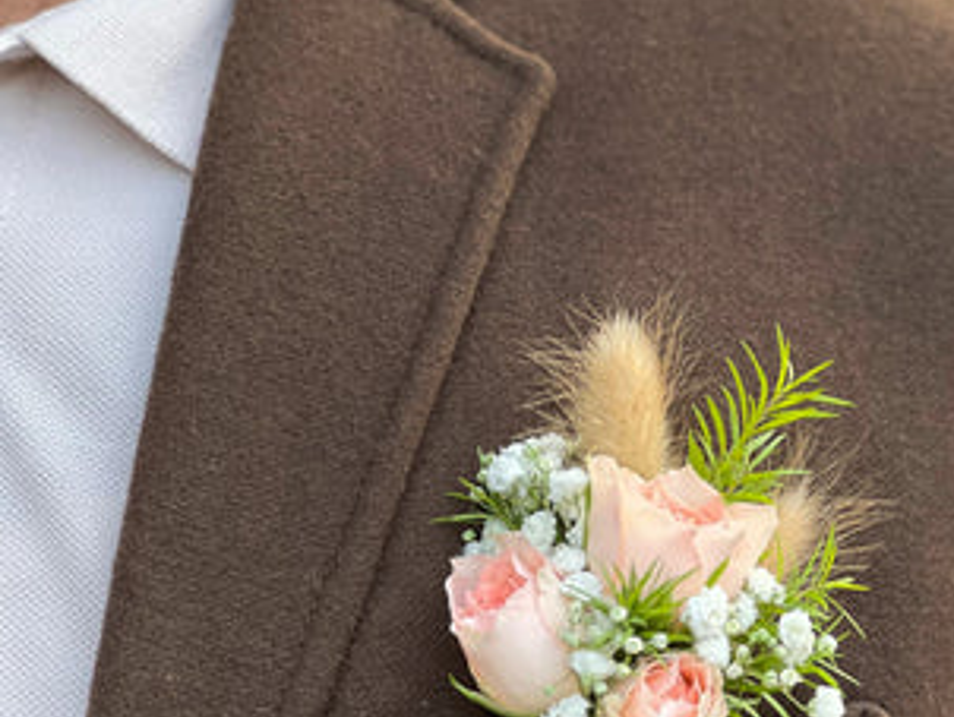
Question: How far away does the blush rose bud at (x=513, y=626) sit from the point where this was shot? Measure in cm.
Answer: about 61.8 centimeters

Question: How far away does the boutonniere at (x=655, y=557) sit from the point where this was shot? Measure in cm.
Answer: about 62.2 centimeters

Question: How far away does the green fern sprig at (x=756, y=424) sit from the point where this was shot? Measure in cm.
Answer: about 65.1 centimeters

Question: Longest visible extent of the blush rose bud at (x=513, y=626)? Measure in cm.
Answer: about 3.6 centimeters

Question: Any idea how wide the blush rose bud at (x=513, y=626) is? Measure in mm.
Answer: about 22 millimeters

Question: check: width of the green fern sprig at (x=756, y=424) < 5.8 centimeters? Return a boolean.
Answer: true

